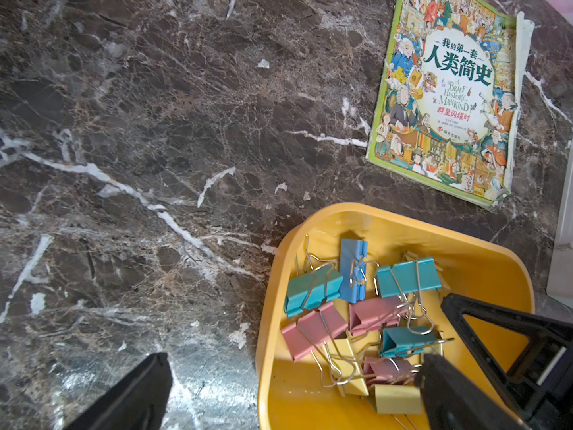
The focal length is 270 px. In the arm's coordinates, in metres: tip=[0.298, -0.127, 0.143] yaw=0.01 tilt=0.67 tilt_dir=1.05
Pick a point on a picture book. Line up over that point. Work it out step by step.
Picture book: pixel (444, 124)
Spot straight below the gripper: (235, 300)
Error right in the image ≈ 0.222 m
Error up in the image ≈ 0.163 m
Image right, in the arm's axes = (cos(yaw), sin(yaw)) = (cos(0.01), sin(0.01)) = (1.000, 0.010)
Image up, in the arm's axes = (-sin(yaw), cos(yaw)) = (-0.010, 1.000)
Move = error right × image right + error up × image up = 0.222 × (1.000, 0.010) + 0.163 × (-0.010, 1.000) = (0.220, 0.165) m
Goal = tip + move = (0.298, -0.127) + (0.220, 0.165) = (0.518, 0.038) m
Distance to move = √(0.220² + 0.165²) = 0.275 m
Lined up before moving (within 0.02 m)? 0.275 ≥ 0.02, so no
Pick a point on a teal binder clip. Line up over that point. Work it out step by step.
Teal binder clip: pixel (312, 289)
Spot straight below the gripper: (235, 300)
Error right in the image ≈ 0.057 m
Error up in the image ≈ 0.007 m
Image right, in the arm's axes = (cos(yaw), sin(yaw)) = (cos(0.01), sin(0.01)) = (1.000, 0.010)
Image up, in the arm's axes = (-sin(yaw), cos(yaw)) = (-0.010, 1.000)
Move = error right × image right + error up × image up = 0.057 × (1.000, 0.010) + 0.007 × (-0.010, 1.000) = (0.057, 0.008) m
Goal = tip + move = (0.298, -0.127) + (0.057, 0.008) = (0.355, -0.119) m
Distance to move = √(0.057² + 0.008²) = 0.058 m
Lined up before moving (within 0.02 m)? 0.058 ≥ 0.02, so no
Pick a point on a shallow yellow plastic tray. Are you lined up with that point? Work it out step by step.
Shallow yellow plastic tray: pixel (309, 422)
Spot straight below the gripper: (235, 300)
Error right in the image ≈ 0.050 m
Error up in the image ≈ -0.081 m
Image right, in the arm's axes = (cos(yaw), sin(yaw)) = (cos(0.01), sin(0.01)) = (1.000, 0.010)
Image up, in the arm's axes = (-sin(yaw), cos(yaw)) = (-0.010, 1.000)
Move = error right × image right + error up × image up = 0.050 × (1.000, 0.010) + (-0.081) × (-0.010, 1.000) = (0.051, -0.081) m
Goal = tip + move = (0.298, -0.127) + (0.051, -0.081) = (0.349, -0.208) m
Distance to move = √(0.051² + (-0.081)²) = 0.096 m
Lined up (within 0.02 m)? 0.096 ≥ 0.02, so no
